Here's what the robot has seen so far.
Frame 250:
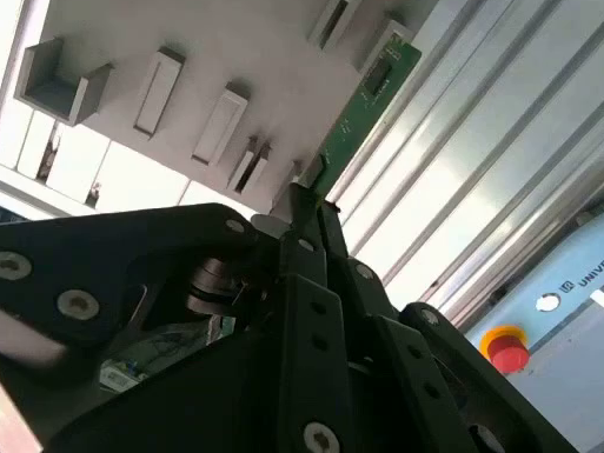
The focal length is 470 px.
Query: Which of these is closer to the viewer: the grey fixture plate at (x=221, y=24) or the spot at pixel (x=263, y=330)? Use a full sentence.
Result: Of the grey fixture plate at (x=221, y=24) and the spot at pixel (x=263, y=330), the one in front from the camera's view is the spot at pixel (x=263, y=330).
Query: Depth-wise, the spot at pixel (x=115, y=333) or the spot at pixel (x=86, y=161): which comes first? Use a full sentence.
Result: Between the spot at pixel (x=115, y=333) and the spot at pixel (x=86, y=161), the one more in the foreground is the spot at pixel (x=115, y=333).
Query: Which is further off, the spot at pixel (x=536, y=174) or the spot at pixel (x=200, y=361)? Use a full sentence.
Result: Of the two, the spot at pixel (x=536, y=174) and the spot at pixel (x=200, y=361), the farther is the spot at pixel (x=536, y=174).
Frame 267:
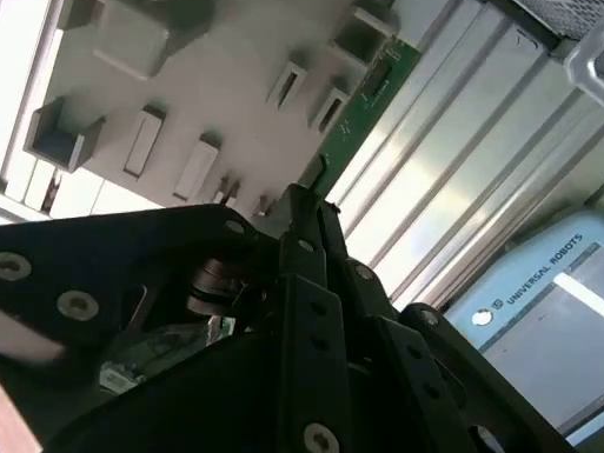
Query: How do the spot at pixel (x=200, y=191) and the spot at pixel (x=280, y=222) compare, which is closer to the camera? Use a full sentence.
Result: In the depth comparison of the spot at pixel (x=200, y=191) and the spot at pixel (x=280, y=222), the closer one is the spot at pixel (x=280, y=222).
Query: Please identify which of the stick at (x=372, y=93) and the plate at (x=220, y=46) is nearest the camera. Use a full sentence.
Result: Comparing the stick at (x=372, y=93) with the plate at (x=220, y=46), the nearer to the camera is the stick.
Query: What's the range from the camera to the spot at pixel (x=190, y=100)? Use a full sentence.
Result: The picture puts the spot at pixel (x=190, y=100) at a depth of 0.348 m.
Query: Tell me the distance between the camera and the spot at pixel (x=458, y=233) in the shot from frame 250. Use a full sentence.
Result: Seen from the camera, the spot at pixel (x=458, y=233) in the shot from frame 250 lies at a depth of 0.373 m.
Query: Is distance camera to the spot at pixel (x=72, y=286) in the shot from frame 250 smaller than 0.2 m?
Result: yes
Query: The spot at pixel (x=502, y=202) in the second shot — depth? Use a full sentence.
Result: The camera's distance to the spot at pixel (x=502, y=202) in the second shot comes out to 0.401 m.
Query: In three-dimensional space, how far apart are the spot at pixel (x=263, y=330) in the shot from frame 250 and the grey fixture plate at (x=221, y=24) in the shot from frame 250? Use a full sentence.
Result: Going straight from the spot at pixel (x=263, y=330) in the shot from frame 250 to the grey fixture plate at (x=221, y=24) in the shot from frame 250 covers 0.246 m.
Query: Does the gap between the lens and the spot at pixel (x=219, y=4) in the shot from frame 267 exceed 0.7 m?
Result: no
